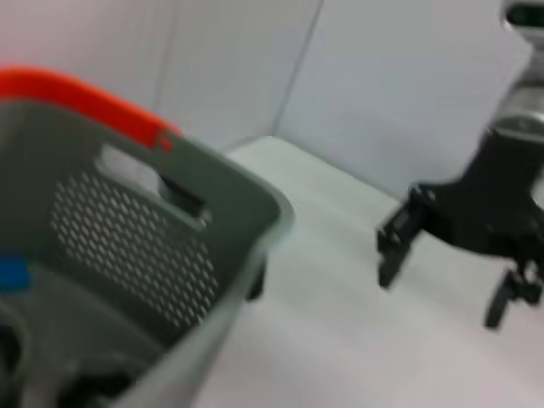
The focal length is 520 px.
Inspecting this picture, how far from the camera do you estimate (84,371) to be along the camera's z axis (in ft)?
1.289

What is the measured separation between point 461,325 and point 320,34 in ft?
1.665

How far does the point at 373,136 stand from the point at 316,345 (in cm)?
45.9

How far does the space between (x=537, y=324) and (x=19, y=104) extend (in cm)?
66.3

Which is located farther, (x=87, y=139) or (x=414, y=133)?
(x=414, y=133)

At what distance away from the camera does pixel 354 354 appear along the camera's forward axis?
0.529m

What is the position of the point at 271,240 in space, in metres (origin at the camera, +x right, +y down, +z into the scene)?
(0.003, 0.019, 0.304)

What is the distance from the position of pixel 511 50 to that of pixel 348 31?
0.244 metres

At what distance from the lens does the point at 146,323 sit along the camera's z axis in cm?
45.9

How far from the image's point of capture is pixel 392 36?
2.650 feet

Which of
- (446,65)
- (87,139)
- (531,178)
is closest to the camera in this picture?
(531,178)

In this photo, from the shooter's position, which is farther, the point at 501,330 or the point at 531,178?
the point at 501,330

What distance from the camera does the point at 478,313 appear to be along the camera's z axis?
66.8 cm

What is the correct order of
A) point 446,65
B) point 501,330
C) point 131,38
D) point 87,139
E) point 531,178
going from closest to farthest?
point 531,178
point 87,139
point 131,38
point 501,330
point 446,65

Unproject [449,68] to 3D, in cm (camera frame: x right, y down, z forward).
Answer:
(27.5, -20.9, 78.5)

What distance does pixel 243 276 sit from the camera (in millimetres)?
297

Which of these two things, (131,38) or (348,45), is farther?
(348,45)

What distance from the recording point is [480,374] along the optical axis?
0.570 m

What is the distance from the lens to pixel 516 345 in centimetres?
63.6

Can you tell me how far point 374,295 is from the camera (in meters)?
0.627

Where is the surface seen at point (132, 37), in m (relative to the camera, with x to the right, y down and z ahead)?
(-0.132, -0.168, 0.516)

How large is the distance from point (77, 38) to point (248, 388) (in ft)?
1.117

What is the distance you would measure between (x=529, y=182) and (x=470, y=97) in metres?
0.475
